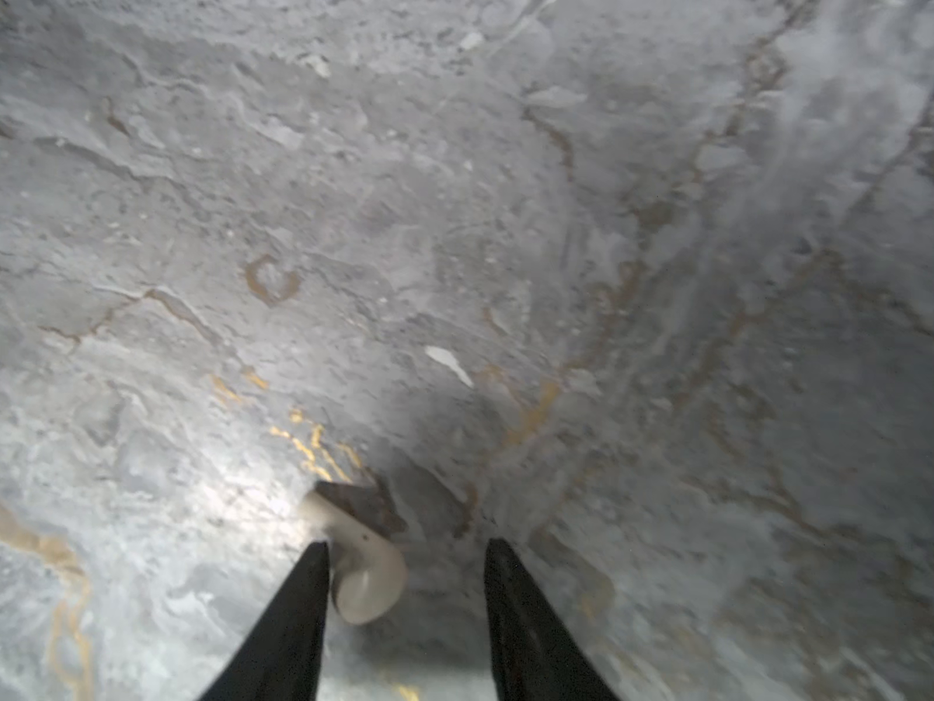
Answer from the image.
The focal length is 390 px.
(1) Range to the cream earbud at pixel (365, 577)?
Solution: roughly 9.9 cm
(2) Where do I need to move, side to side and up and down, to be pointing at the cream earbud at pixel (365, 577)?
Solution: 1.2 cm to the left, 0.6 cm down
